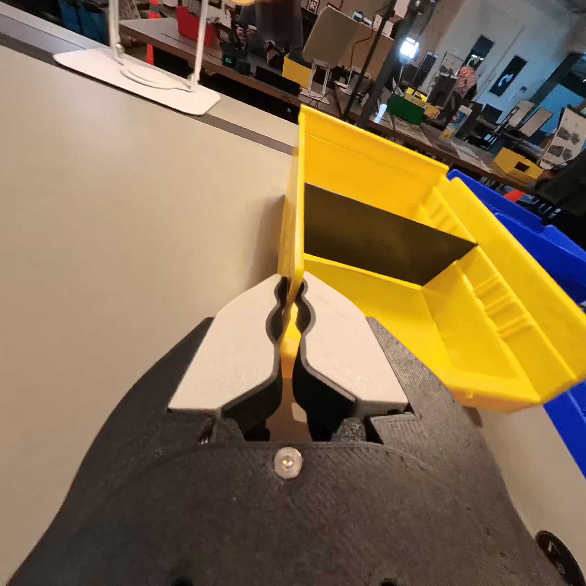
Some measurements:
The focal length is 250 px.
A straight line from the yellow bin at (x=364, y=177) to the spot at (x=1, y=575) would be 42.0 cm long.
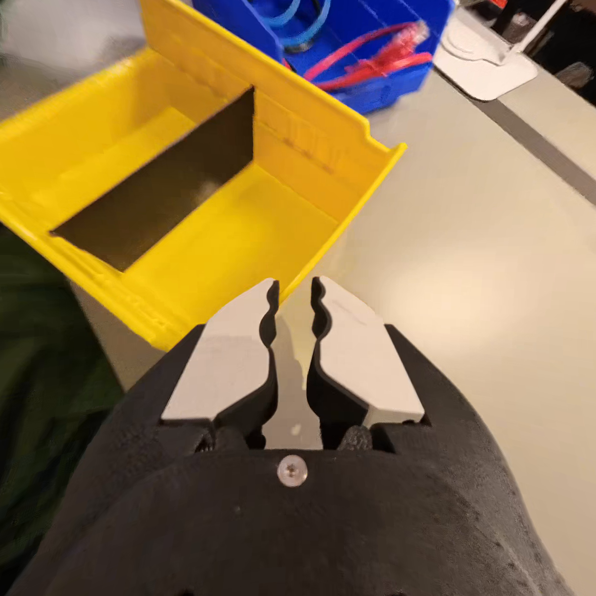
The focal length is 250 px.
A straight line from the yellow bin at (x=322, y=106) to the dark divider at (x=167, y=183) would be 13.9 cm long.
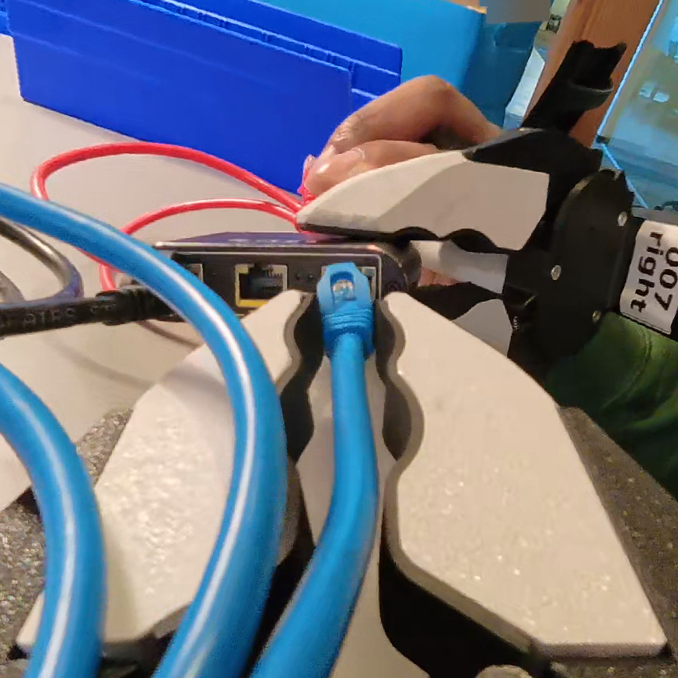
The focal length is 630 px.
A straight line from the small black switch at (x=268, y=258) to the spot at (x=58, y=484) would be 8.7 cm long.
